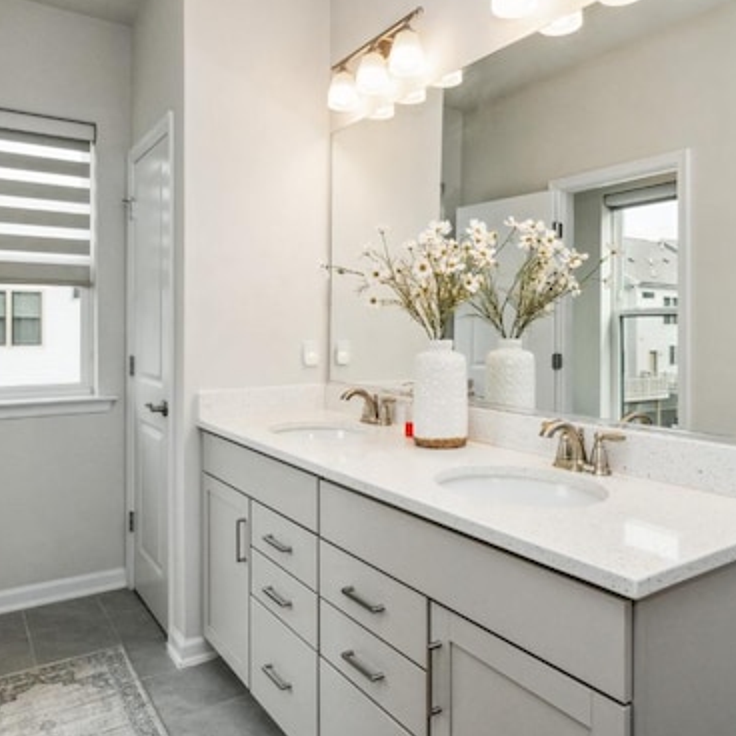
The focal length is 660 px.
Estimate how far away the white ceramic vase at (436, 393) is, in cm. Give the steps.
Edges: (440, 340), (440, 448)
True size ≈ 31.1 cm
Size in pixels = 448 - 340 = 108 px
Distance from the camera = focal length × true size / size in pixels = 660 × 31.1 / 108 = 190.1 cm
